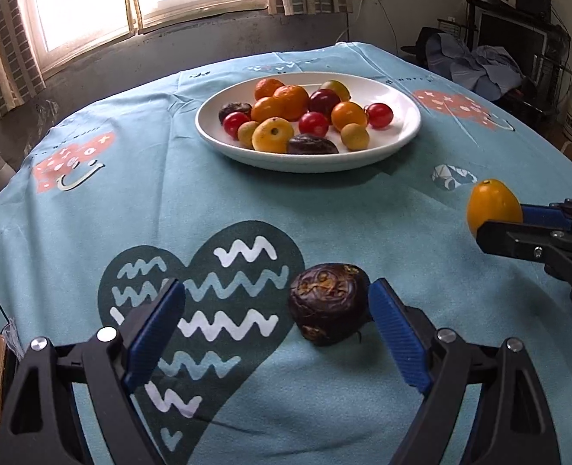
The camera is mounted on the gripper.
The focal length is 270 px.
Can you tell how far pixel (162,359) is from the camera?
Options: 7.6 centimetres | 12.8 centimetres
12.8 centimetres
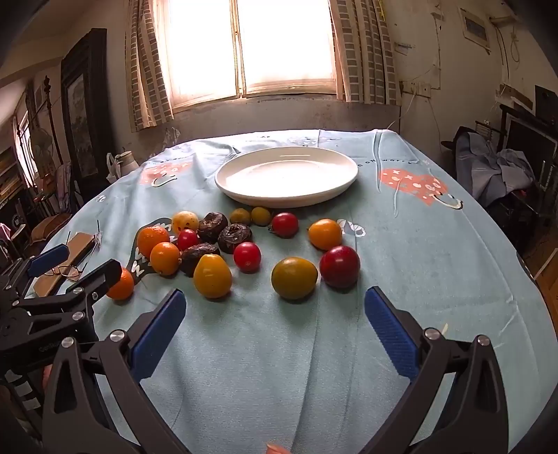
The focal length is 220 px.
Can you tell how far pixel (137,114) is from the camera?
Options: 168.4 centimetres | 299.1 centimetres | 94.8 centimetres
94.8 centimetres
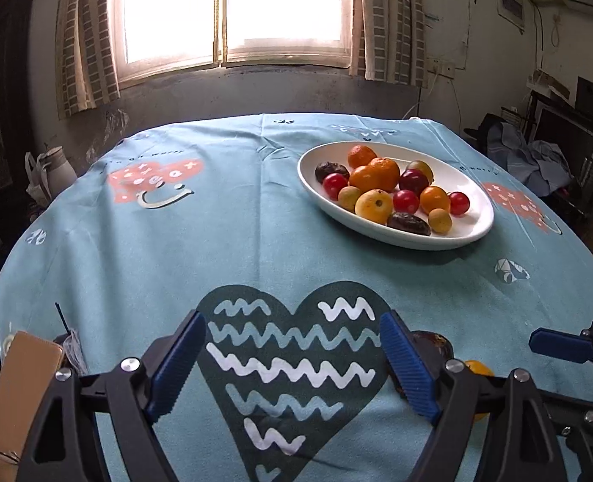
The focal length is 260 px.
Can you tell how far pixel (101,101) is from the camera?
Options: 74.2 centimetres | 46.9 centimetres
74.2 centimetres
